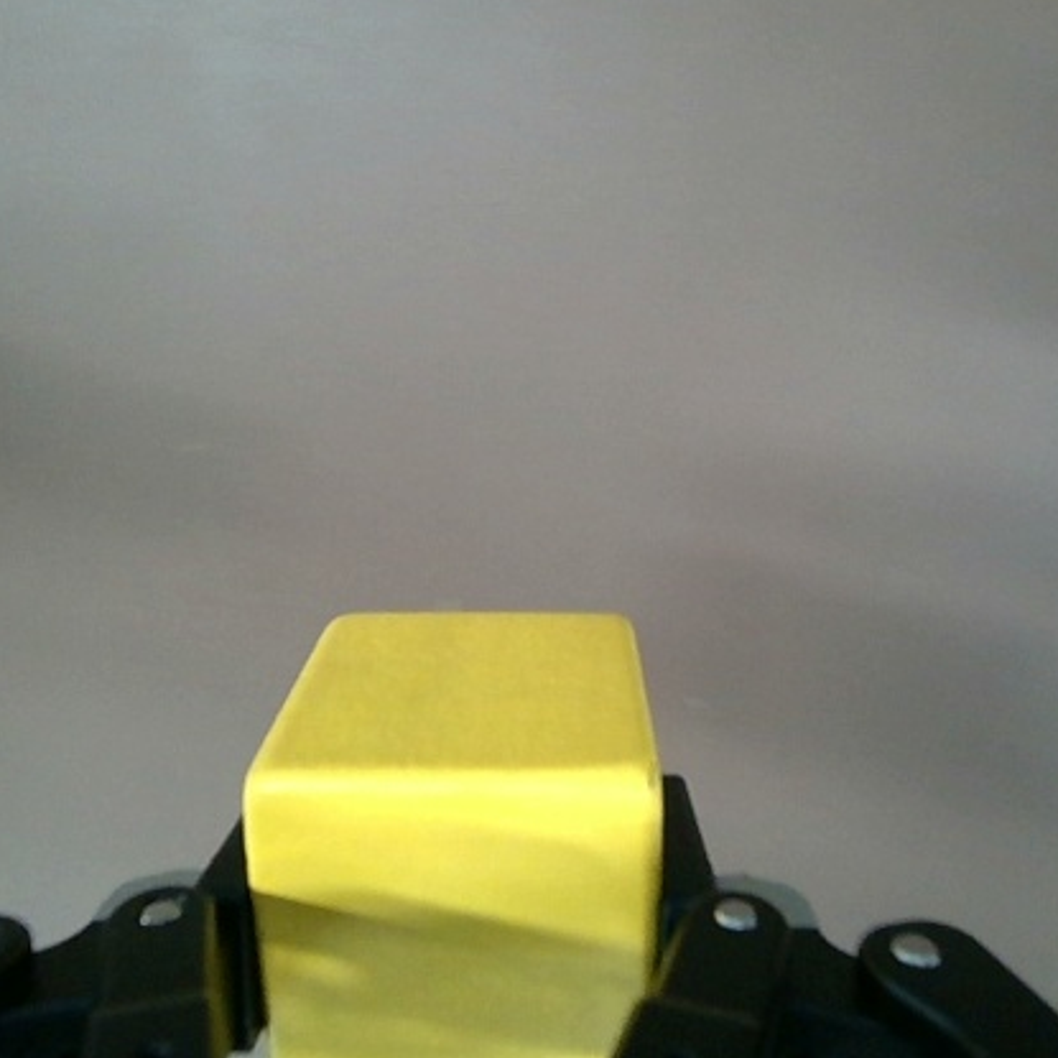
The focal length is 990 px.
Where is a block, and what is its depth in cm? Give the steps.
Pixel: (452, 783)
Endpoints: (248, 845), (659, 845)
Span in pixels = 659 - 248 = 411 px
True span ~ 4.9 cm
Distance = focal length * true span / span in pixels = 990 * 4.9 / 411 = 11.8 cm
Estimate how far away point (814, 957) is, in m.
0.111
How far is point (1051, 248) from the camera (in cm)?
37.5
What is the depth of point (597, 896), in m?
0.118
